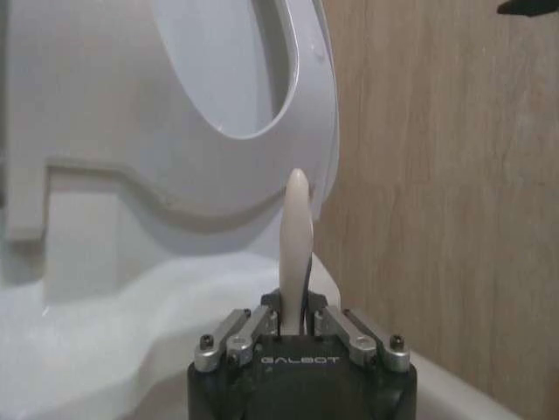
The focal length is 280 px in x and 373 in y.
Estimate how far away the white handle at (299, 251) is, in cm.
19.2
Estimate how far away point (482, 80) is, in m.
0.56
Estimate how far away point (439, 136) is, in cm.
61.9
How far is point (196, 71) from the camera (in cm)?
37.3
